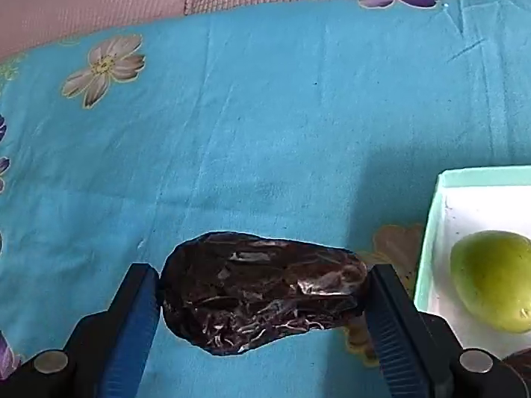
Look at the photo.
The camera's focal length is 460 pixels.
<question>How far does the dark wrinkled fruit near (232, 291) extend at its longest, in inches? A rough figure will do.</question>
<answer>Approximately 2 inches.</answer>
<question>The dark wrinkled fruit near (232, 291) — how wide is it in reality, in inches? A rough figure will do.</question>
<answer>That'd be about 1 inch.</answer>
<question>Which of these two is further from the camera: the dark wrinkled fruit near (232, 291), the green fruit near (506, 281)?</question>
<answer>That would be the green fruit.</answer>
